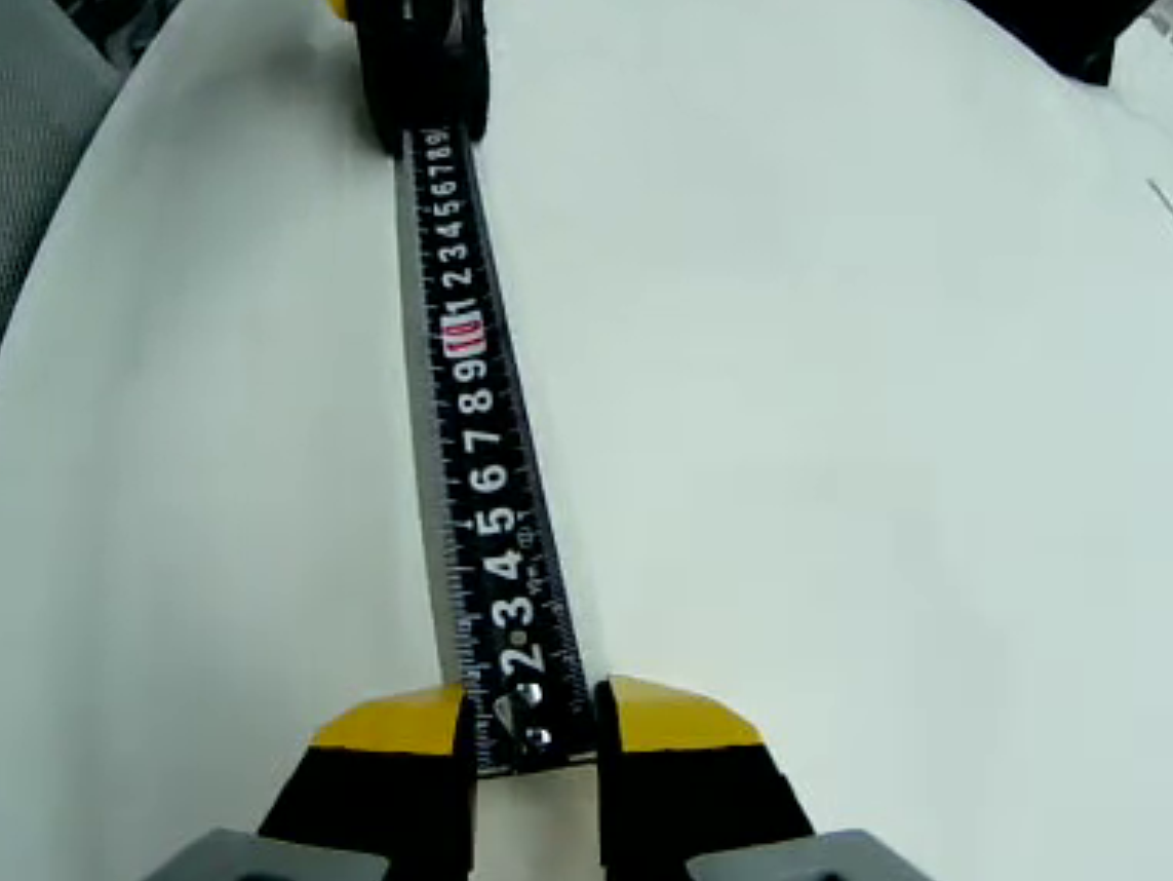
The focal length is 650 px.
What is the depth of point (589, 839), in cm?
10.8
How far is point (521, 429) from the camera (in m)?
0.15
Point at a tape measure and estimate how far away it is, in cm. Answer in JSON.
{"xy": [531, 694], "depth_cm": 11.0}
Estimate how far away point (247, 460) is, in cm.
15.8
